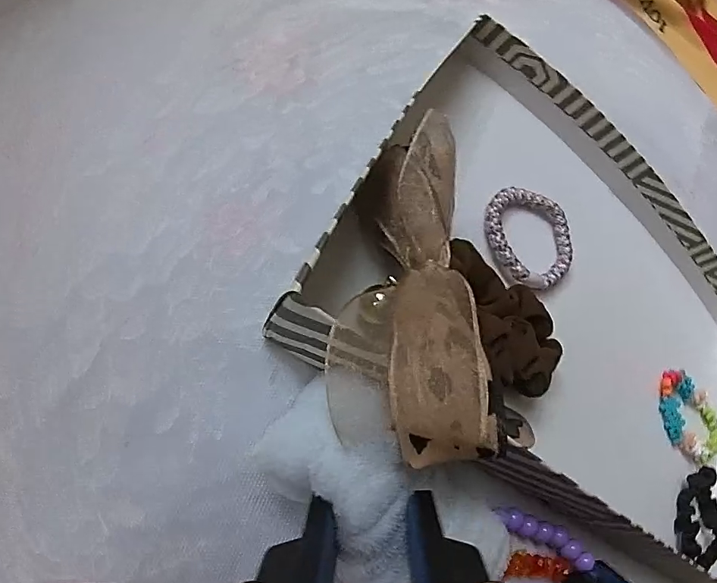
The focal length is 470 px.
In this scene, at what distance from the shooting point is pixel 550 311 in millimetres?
211

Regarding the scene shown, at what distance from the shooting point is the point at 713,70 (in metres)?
0.35

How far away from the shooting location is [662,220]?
281 mm

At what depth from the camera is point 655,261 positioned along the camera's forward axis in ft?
0.93

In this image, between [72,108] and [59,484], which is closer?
[59,484]

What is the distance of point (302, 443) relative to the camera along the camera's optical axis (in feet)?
0.37

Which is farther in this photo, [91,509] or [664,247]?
[664,247]

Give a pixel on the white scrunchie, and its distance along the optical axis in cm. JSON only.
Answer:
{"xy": [366, 514], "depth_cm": 10.3}

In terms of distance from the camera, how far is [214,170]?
166 millimetres

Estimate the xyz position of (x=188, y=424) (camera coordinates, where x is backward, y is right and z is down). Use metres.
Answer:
(-0.130, -0.052, 0.039)

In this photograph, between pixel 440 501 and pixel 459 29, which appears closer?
pixel 440 501

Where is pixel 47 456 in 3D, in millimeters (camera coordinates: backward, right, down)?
(-109, -93, 43)

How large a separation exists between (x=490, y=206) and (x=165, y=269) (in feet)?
0.47

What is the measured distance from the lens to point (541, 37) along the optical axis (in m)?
0.30

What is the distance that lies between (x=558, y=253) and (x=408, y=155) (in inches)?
4.67

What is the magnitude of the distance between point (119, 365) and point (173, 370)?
0.057ft

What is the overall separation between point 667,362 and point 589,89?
209mm

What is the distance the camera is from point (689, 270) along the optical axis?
0.30 metres
